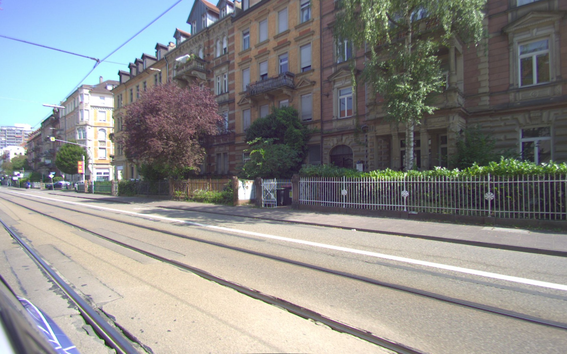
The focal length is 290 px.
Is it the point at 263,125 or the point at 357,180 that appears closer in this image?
the point at 357,180

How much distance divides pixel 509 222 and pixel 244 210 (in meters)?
9.64

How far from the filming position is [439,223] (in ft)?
28.7

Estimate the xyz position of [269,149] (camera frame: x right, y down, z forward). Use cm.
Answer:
(-63, -161, 1838)

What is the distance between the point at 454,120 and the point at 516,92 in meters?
3.02

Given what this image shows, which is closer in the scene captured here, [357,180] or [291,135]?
[357,180]

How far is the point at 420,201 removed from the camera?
404 inches

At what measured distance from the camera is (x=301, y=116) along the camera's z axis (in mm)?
21302

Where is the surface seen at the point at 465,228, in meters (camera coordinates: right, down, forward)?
(4.96, 1.37, 7.83)

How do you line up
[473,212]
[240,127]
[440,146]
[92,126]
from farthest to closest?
[92,126] → [240,127] → [440,146] → [473,212]

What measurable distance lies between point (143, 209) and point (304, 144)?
1104 cm

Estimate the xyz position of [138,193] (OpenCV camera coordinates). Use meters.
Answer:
(-12.50, 1.49, 26.13)

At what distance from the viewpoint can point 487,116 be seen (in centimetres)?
1342

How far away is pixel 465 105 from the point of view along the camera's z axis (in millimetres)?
12805

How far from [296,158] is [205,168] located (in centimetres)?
1187

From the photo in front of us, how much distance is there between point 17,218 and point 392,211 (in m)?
14.1

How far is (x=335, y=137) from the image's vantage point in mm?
19119

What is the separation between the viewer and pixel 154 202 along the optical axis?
1933 centimetres

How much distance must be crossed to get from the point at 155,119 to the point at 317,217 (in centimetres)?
1379

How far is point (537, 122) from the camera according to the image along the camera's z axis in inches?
497

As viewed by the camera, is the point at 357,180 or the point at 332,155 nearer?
the point at 357,180

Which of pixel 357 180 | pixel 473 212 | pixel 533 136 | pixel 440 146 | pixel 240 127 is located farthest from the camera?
pixel 240 127

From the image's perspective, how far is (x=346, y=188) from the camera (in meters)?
14.7
